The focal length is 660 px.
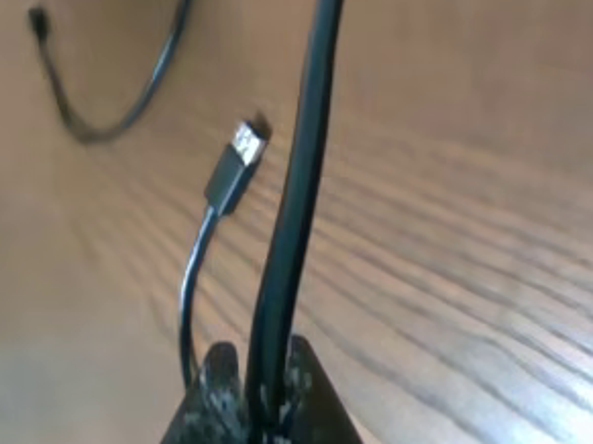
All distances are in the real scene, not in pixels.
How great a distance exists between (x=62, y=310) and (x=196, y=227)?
0.539ft

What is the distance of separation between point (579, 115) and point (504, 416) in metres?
0.087

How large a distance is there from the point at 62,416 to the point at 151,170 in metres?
0.191

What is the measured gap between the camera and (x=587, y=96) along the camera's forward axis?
0.577 ft

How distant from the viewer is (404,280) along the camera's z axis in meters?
0.221

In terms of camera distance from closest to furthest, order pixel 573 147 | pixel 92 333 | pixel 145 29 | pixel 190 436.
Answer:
1. pixel 190 436
2. pixel 573 147
3. pixel 145 29
4. pixel 92 333

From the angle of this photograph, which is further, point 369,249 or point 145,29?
point 145,29

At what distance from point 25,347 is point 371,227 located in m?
0.335

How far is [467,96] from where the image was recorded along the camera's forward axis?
0.201 m

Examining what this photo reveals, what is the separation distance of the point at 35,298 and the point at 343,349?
0.289 meters

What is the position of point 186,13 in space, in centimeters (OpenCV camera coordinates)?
(-5.3, -10.0, 30.8)

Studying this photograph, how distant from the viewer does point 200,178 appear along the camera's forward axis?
30.3 centimetres

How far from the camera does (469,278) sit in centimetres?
20.4

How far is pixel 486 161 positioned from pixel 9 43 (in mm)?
416

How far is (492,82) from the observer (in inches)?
7.68

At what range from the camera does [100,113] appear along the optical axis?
1.228 feet

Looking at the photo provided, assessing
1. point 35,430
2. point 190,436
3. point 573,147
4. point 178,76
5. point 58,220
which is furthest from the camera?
point 35,430

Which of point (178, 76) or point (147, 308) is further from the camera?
point (147, 308)

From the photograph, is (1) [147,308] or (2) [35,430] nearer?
(1) [147,308]

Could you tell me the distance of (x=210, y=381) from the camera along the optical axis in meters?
0.085

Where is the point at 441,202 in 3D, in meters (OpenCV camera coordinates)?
(0.044, -0.006, 0.209)

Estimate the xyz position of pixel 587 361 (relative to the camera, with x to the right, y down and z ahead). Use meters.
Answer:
(0.075, 0.036, 0.180)

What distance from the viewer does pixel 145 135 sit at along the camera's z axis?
1.108 ft
